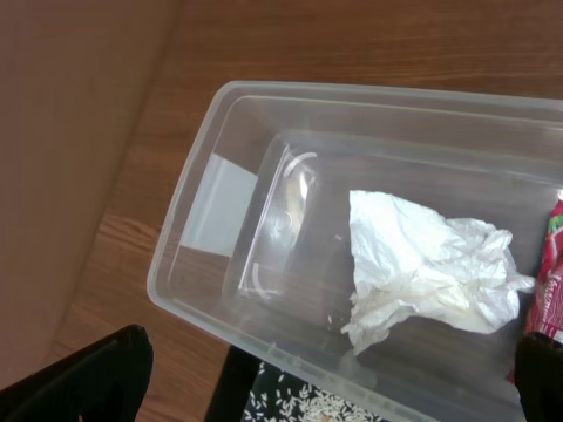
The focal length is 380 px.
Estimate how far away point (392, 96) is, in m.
0.248
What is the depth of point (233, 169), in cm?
34.0
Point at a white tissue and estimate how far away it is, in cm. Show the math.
Pixel: (436, 273)
Endpoints: (355, 272), (533, 281)
Size in the image = sqrt((533 - 355)^2 + (281 - 272)^2) = 178 px
True size: about 12.1 cm
Depth = focal length * true size / size in the image = 380 * 12.1 / 178 = 25.8 cm
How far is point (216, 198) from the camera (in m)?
0.329
